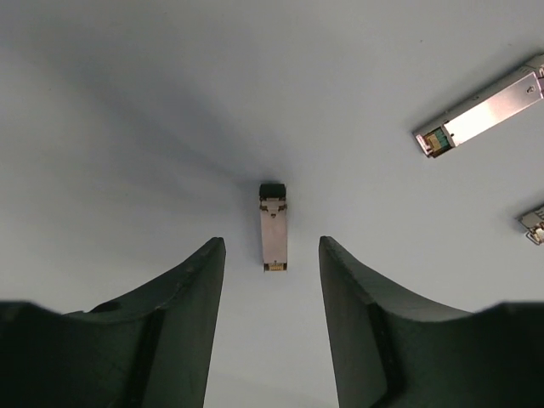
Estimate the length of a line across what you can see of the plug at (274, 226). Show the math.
Real span ≈ 1.3 cm
Edge pixels: (261, 226), (286, 226)
Span in pixels = 286 - 261 = 25 px
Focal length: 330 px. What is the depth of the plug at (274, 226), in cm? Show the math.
Distance from the camera = focal length * real span / span in pixels = 330 * 1.3 / 25 = 17.2 cm
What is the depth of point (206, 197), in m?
0.173
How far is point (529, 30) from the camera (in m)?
0.128
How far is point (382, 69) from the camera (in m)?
0.137
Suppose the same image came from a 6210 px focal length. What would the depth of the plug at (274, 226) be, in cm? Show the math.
Distance from the camera = focal length * real span / span in pixels = 6210 * 1.3 / 25 = 322.9 cm
